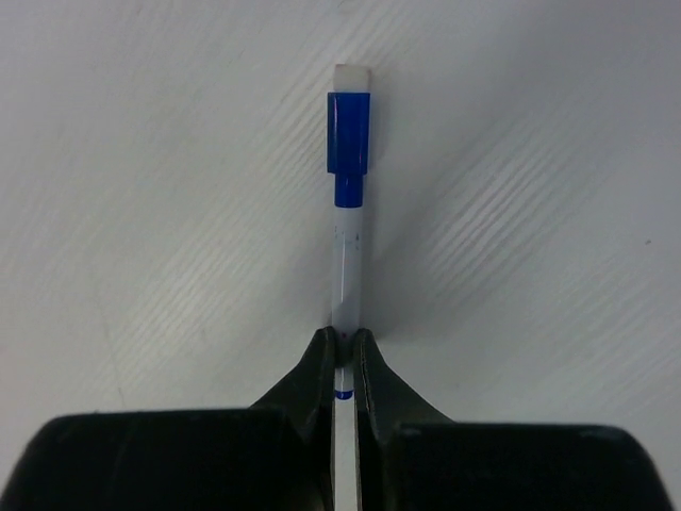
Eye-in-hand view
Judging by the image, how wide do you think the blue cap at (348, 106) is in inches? 0.4
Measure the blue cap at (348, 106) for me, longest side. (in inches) 1.3
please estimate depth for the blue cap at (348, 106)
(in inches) 4.6
